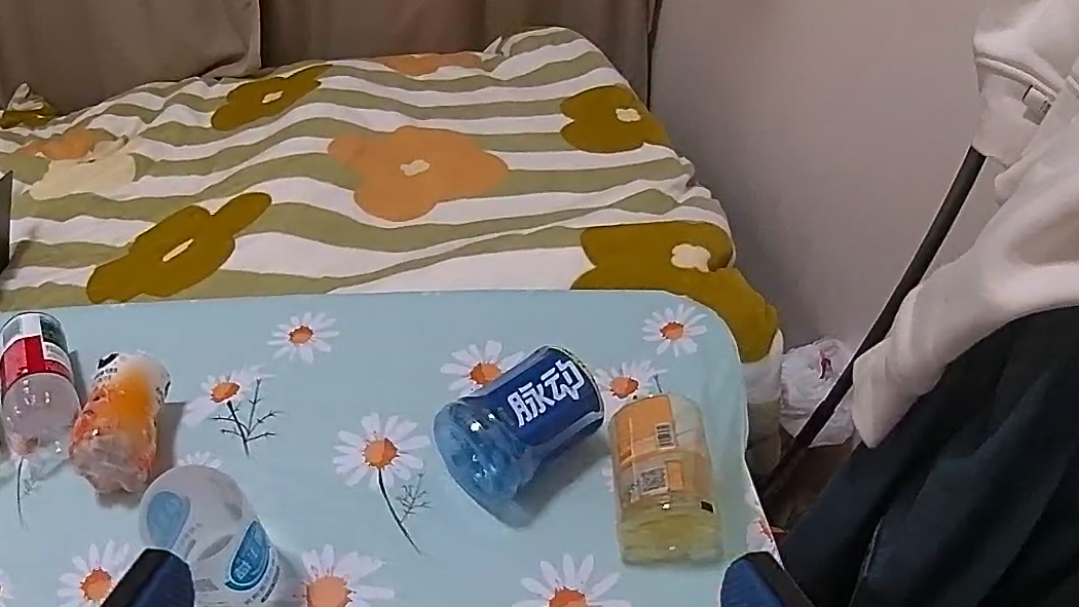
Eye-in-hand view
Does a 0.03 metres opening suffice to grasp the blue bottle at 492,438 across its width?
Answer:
Nope
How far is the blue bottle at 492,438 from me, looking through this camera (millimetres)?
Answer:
Roughly 342 millimetres
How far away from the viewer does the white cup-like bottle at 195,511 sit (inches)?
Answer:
Roughly 12.2 inches
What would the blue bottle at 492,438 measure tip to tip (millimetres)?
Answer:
Roughly 100 millimetres
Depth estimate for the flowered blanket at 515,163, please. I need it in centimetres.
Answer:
Roughly 98.5 centimetres
